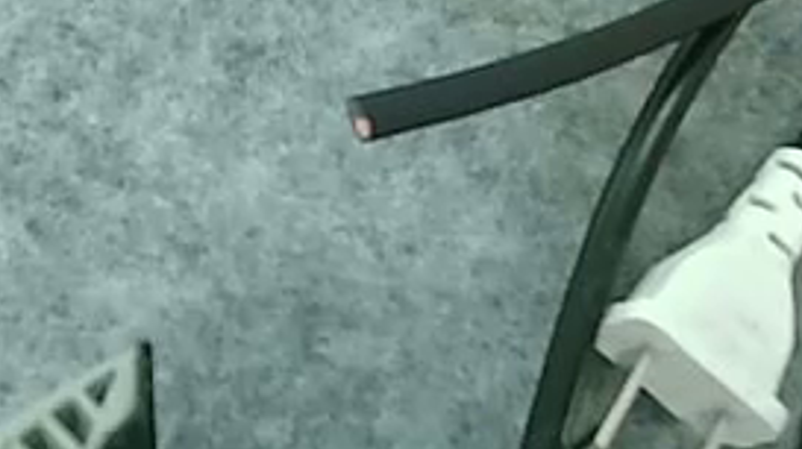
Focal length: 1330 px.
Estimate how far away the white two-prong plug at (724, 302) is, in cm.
14.8
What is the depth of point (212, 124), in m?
0.151
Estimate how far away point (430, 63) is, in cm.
15.7
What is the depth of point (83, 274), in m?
0.148
